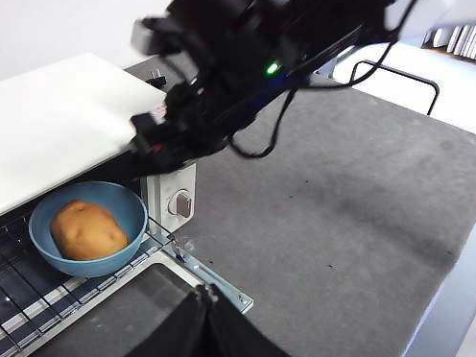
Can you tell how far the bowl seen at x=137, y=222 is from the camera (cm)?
50.6 cm
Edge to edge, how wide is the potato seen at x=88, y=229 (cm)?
6.5 cm
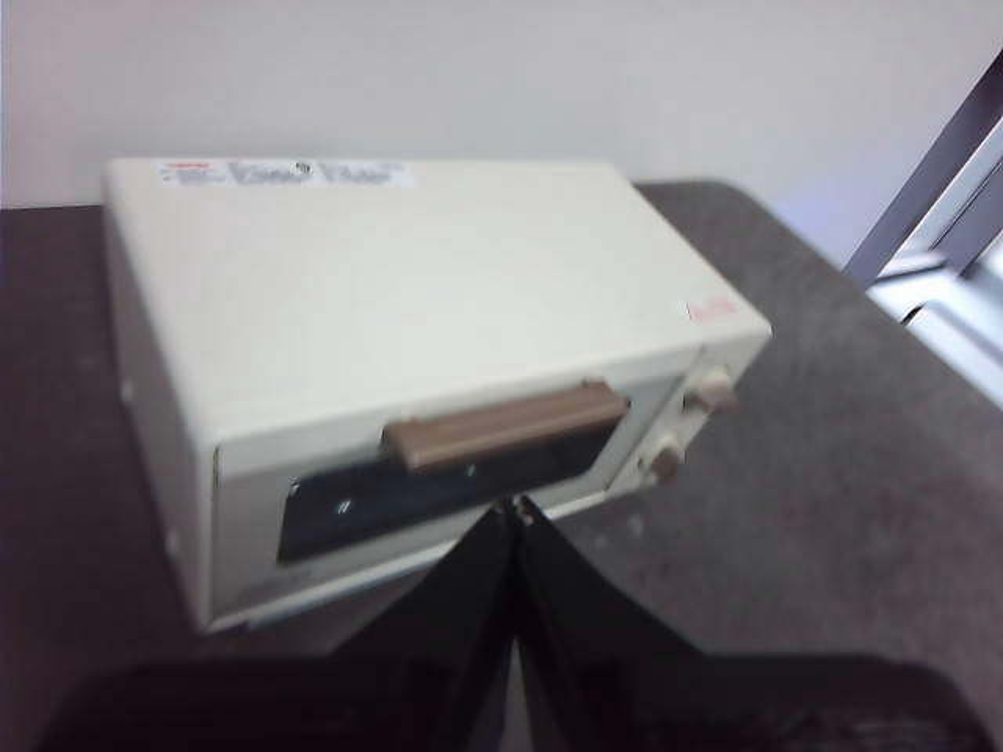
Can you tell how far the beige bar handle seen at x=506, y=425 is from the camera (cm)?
35.8 cm
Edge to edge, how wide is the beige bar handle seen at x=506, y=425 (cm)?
2.7 cm
